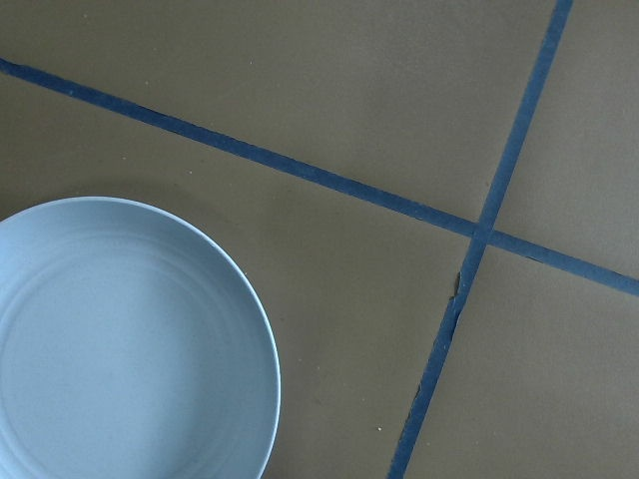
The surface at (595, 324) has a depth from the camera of 30.1 cm.
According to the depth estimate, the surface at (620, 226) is 30.2 cm from the camera.
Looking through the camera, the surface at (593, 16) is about 30.5 cm away.
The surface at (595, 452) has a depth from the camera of 29.9 cm.
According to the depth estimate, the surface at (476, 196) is 30.4 cm from the camera.
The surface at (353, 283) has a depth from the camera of 30.5 cm.
